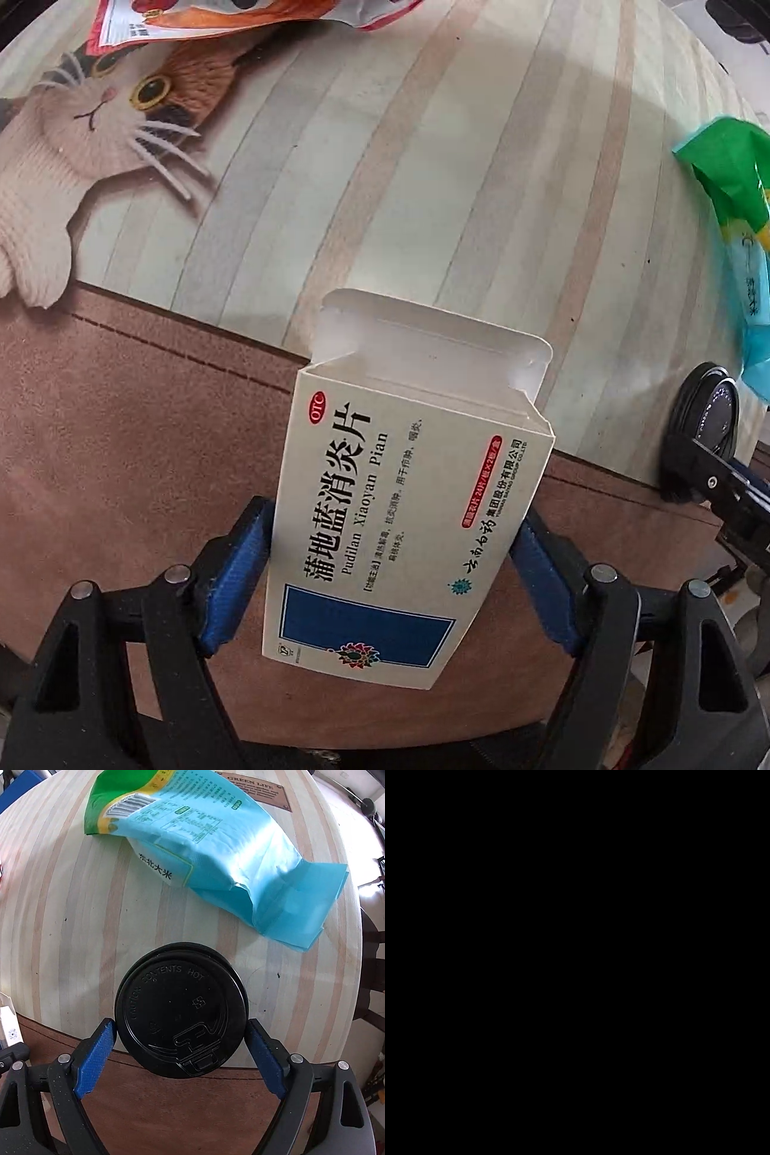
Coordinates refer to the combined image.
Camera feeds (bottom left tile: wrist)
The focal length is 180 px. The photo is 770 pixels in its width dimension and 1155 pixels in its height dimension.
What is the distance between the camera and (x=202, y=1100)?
0.168 m

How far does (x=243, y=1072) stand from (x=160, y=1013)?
13.0 centimetres

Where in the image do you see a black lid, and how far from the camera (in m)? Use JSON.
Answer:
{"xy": [181, 1009], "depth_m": 0.106}

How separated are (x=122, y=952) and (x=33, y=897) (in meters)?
0.163

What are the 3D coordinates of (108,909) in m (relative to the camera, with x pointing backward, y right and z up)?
(-0.164, -0.083, 0.053)

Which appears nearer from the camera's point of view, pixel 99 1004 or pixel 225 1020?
pixel 225 1020

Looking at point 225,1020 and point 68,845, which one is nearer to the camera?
point 225,1020

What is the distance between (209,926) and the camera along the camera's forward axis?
0.530 feet

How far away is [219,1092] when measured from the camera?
168 millimetres

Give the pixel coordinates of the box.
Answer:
(4, 1021)

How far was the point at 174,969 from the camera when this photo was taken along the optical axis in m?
0.105

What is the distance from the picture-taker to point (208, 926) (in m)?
0.161

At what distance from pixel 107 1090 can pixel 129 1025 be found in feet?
0.501

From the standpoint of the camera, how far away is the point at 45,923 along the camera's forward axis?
0.541 feet

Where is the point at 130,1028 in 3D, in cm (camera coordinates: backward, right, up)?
(-10.6, -3.9, -4.2)

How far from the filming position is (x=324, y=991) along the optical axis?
16.2cm

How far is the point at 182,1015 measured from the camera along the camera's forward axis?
4.19 inches

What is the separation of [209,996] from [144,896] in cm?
11.4
